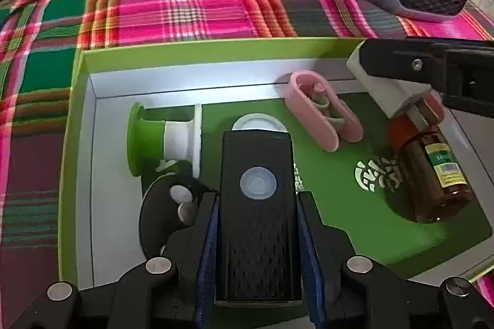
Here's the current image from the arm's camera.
- From end to end, how long is the pink clip?
- Roughly 4.7 cm.
- Would you say the pink clip is wider than 1 cm? Reply YES or NO.
- YES.
- Work out how far the pink clip is from the camera's viewpoint.
- Roughly 18.5 cm.
